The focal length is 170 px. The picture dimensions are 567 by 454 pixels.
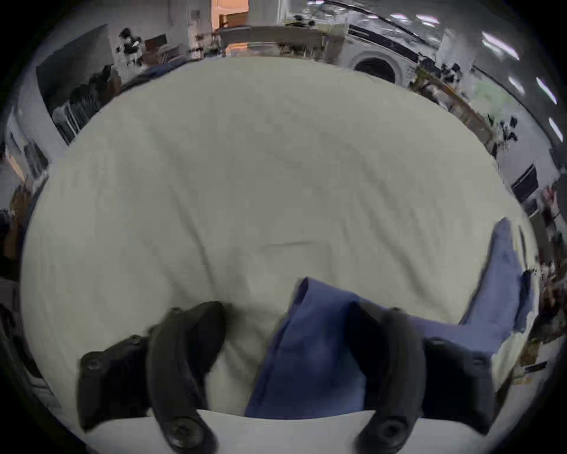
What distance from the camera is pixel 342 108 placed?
211 mm

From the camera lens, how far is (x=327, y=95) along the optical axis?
0.230 meters

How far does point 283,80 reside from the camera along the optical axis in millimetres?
251

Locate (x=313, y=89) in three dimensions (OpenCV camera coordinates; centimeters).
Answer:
(5.4, -25.4, 23.9)

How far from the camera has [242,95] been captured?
201mm

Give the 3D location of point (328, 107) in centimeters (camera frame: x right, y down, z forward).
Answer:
(6.7, -18.1, 20.5)

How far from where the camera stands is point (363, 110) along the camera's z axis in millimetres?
221

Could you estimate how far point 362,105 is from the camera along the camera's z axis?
0.232m

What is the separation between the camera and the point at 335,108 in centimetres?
20.7

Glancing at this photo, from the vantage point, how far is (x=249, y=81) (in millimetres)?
236

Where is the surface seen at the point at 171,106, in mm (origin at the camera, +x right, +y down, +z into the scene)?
(-180, -194, 184)

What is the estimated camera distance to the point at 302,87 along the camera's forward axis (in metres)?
0.238
